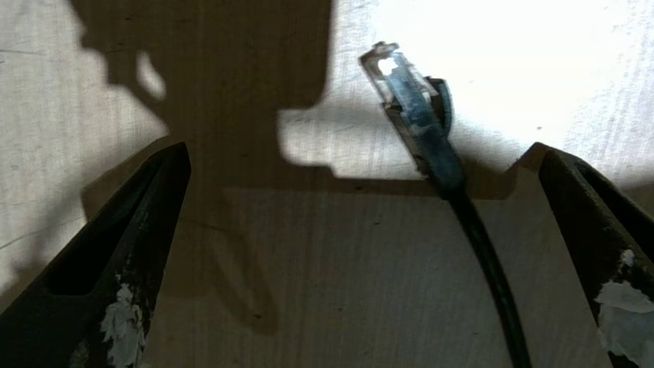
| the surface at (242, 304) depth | 16 centimetres |
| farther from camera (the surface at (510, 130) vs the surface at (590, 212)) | The surface at (510, 130) |
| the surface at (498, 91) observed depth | 13 centimetres |
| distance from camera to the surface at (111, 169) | 14 centimetres |
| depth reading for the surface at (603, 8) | 12 centimetres |
